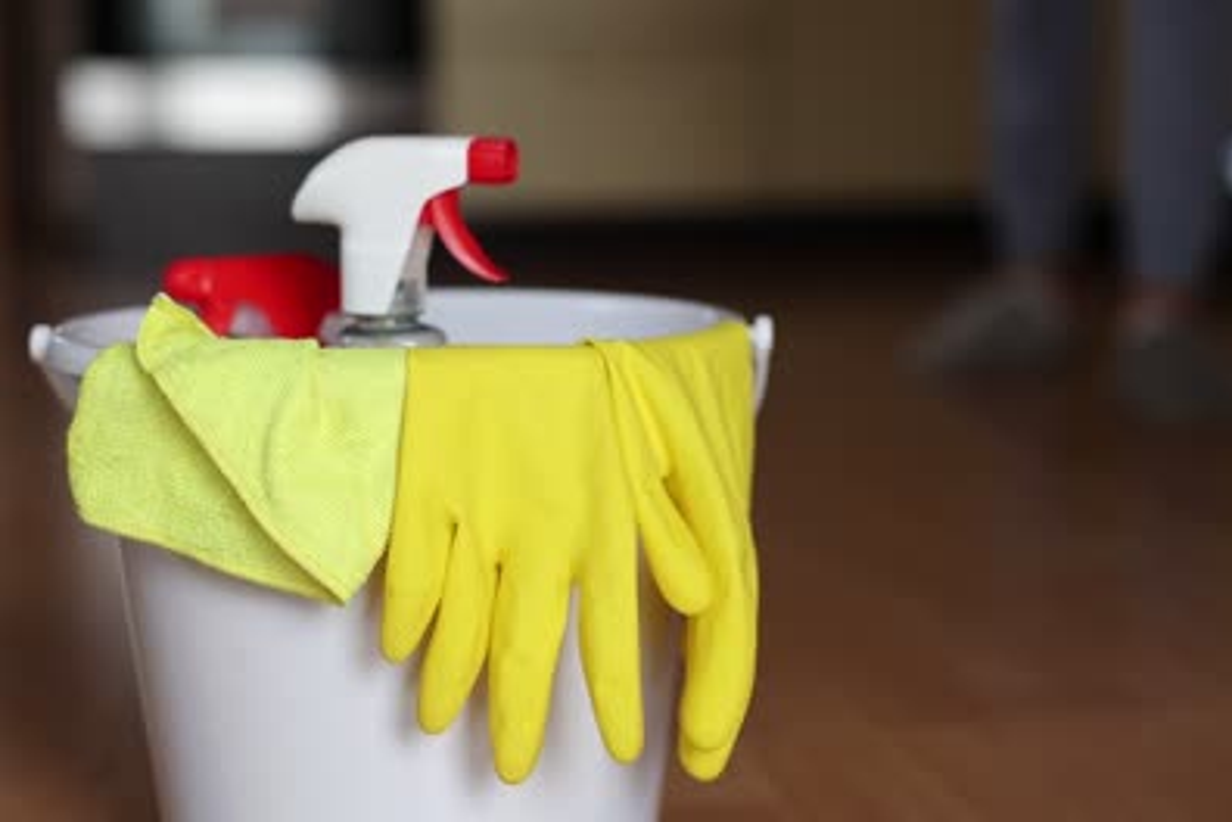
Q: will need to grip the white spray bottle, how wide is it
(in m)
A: ~0.09 meters.
